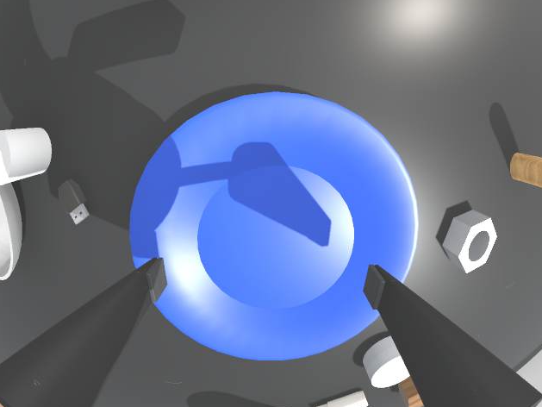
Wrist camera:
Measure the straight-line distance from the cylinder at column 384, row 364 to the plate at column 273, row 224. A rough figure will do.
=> About 0.15 metres apart.
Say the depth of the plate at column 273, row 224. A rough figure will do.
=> The plate at column 273, row 224 sits about 0.14 metres away.
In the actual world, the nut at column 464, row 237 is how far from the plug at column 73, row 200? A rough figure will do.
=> Just about 0.26 metres.
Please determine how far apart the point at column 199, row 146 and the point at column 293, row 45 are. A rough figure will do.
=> Straight line: 0.07 metres.
